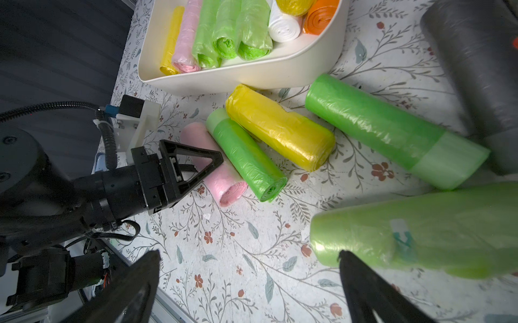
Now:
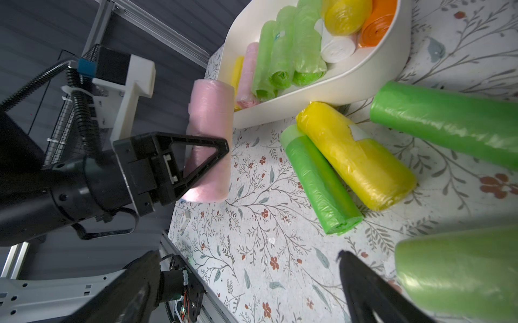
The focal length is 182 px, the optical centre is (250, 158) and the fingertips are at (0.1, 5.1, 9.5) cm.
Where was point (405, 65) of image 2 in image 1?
[337, 60]
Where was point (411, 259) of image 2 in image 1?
[321, 228]
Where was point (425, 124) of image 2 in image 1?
[345, 118]
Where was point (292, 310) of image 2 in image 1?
[223, 277]
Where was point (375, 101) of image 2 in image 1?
[311, 90]
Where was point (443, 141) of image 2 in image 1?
[355, 134]
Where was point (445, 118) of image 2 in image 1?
[359, 114]
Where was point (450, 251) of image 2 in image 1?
[347, 222]
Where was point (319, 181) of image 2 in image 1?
[249, 154]
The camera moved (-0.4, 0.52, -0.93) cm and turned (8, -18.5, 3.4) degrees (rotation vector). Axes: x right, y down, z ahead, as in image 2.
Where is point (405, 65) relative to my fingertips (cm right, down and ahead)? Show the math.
In image 1: (337, 60)
Lens distortion: small
With the camera's turn undone = (337, 60) rotated by (-8, 18.5, -3.4) degrees = (408, 65)
Shift in x = 408 − 405 = 3 px, too small to triangulate
Estimated depth ≈ 21.3 cm
Right of the camera ≈ 18.2 cm
Down from the camera ≈ -10.2 cm
Offset = (right, down, depth) − fingertips = (18.2, -10.2, 21.3) − (0.1, 5.1, 9.5) = (18.1, -15.3, 11.8) cm
Would the fingertips close on that exact spot? no
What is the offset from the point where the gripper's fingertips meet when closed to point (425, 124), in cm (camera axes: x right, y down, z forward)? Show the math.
In image 1: (345, 118)
Lens distortion: small
With the camera's turn undone = (345, 118) rotated by (-8, 18.5, -3.4) degrees = (432, 128)
Shift in x = 432 − 425 = 7 px, too small to triangulate
Estimated depth ≈ 16.0 cm
Right of the camera ≈ 15.5 cm
Down from the camera ≈ -2.8 cm
Offset = (right, down, depth) − fingertips = (15.5, -2.8, 16.0) − (0.1, 5.1, 9.5) = (15.4, -7.9, 6.5) cm
Would the fingertips close on that exact spot? no
